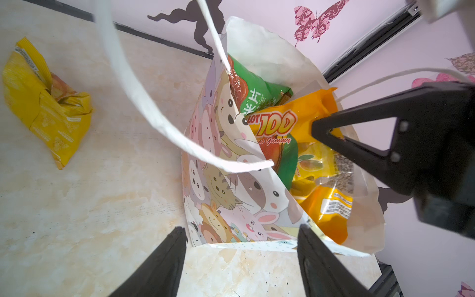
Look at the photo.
To be aimed dead at the yellow packet at pixel (x=43, y=103), I should move in my camera view up.
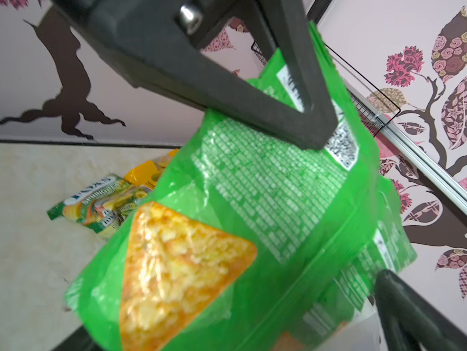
To be aimed dead at the green packet at pixel (x=264, y=188), I should move in my camera view up.
